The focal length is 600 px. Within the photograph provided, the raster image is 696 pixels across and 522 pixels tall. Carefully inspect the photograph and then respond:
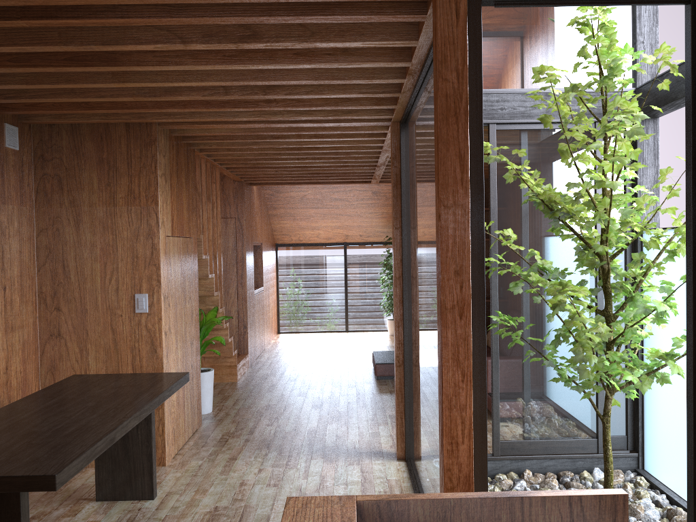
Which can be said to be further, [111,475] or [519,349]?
[519,349]

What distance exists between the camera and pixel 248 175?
22.5 feet

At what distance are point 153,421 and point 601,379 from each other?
2.50 meters

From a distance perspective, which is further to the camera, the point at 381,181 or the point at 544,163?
the point at 381,181

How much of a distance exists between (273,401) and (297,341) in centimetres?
373

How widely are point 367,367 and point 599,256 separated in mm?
4553

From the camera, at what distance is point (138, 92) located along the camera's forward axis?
3.29 meters

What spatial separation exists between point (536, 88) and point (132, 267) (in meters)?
2.98

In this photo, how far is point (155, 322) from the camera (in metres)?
4.05

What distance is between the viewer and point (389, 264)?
9.74 m

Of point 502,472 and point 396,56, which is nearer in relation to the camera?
point 396,56

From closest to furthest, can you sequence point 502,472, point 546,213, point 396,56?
point 396,56, point 546,213, point 502,472

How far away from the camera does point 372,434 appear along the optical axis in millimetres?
4682

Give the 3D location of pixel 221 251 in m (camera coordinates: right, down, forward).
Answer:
(-1.39, -0.14, 6.12)

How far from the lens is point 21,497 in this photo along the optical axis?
6.94ft

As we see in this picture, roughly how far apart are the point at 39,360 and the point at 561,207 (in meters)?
3.45

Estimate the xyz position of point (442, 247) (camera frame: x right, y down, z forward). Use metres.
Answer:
(0.28, -0.06, 1.99)

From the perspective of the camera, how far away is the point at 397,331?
410 cm

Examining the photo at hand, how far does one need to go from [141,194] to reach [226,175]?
110 inches

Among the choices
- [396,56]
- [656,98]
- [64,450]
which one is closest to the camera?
[64,450]

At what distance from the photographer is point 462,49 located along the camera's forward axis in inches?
77.6

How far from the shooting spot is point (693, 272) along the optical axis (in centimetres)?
207

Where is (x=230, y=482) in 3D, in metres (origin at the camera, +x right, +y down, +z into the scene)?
(-0.80, 1.36, 3.77)
